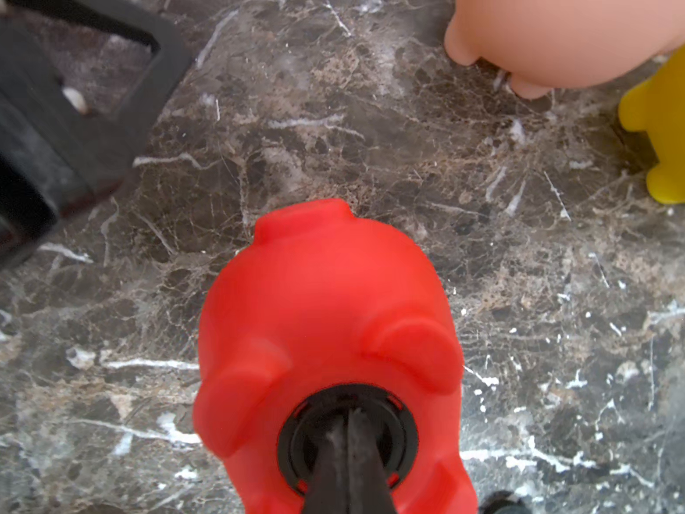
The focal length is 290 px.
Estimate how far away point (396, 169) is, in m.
0.188
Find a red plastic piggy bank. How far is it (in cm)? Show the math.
Position in the image: (327, 324)
Edge pixels: (202, 381), (462, 356)
Size in pixels = sqrt((462 - 202)^2 + (381 - 356)^2) = 261 px
Actual size: about 7.4 cm
Distance from the camera = focal length * actual size / size in pixels = 290 * 7.4 / 261 = 8.2 cm
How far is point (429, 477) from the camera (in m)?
0.096
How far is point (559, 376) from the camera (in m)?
0.192
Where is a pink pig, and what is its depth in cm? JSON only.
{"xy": [561, 42], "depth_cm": 13.6}
